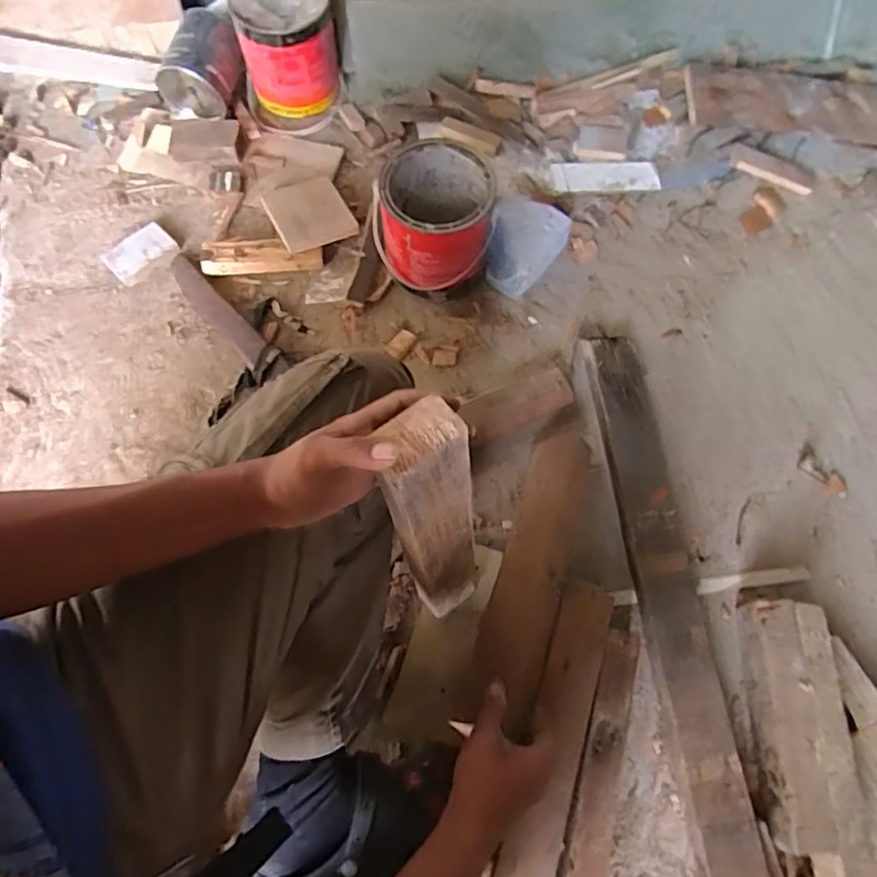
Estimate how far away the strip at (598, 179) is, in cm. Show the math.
Edges: (550, 178), (659, 177)
Actual size ≈ 18.2 cm
Size in the image = √((659 - 550)² + (178 - 177)²) = 109 px
Focal length ≈ 600 px
Distance = focal length · actual size / size in the image = 600 · 18.2 / 109 = 100.2 cm
